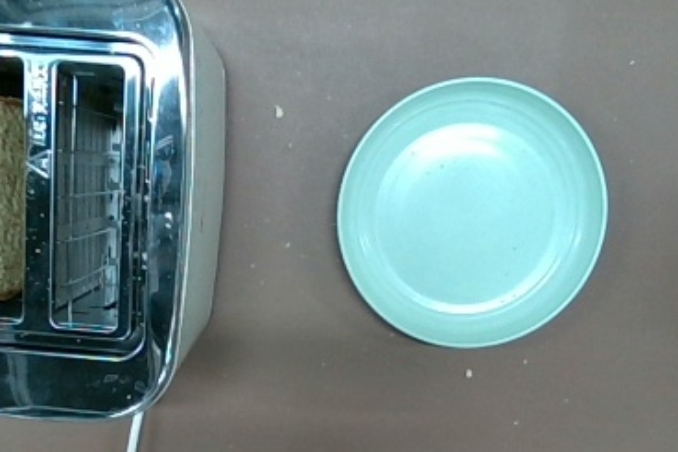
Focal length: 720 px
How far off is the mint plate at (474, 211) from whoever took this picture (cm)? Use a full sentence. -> The mint plate at (474, 211) lies at roughly 54.2 centimetres from the camera.
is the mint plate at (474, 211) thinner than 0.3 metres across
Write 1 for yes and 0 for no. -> 1
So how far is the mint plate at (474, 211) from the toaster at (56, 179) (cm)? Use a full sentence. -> The distance from the mint plate at (474, 211) to the toaster at (56, 179) is 31.3 centimetres.
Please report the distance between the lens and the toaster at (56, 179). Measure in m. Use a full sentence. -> The distance between the lens and the toaster at (56, 179) is 0.376 metres.
